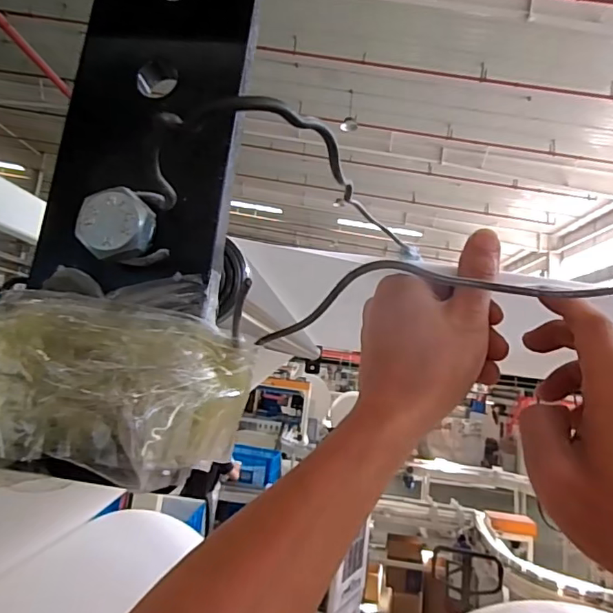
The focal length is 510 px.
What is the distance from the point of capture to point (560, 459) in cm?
25.7

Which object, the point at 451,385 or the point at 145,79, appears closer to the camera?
the point at 145,79

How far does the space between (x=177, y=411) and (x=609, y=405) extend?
0.653 feet

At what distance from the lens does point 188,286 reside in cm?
19.0

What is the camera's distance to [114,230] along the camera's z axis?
17.8cm

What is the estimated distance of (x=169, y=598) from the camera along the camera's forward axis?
22.0 centimetres

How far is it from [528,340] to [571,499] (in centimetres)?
10.2

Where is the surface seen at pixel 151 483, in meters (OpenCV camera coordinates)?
(-0.051, 0.057, 0.173)

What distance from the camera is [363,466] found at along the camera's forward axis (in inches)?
9.71

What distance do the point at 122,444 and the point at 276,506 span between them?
0.094 metres

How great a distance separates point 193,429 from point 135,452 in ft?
0.069

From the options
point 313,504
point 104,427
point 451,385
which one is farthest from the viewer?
point 451,385

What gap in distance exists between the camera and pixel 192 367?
18.0cm

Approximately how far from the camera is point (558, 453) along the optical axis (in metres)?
0.258

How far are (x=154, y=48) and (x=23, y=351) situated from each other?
130 mm

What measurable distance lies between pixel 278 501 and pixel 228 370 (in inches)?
3.29

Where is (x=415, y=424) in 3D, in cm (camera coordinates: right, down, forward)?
(5.3, 5.7, 26.0)

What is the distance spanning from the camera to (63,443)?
0.576 ft

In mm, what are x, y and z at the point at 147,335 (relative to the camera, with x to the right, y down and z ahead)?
(-55, 10, 178)

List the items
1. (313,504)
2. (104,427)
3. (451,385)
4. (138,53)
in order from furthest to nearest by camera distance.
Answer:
1. (451,385)
2. (313,504)
3. (138,53)
4. (104,427)

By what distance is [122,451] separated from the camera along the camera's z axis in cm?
17.0

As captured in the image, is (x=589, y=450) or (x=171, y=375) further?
(x=589, y=450)
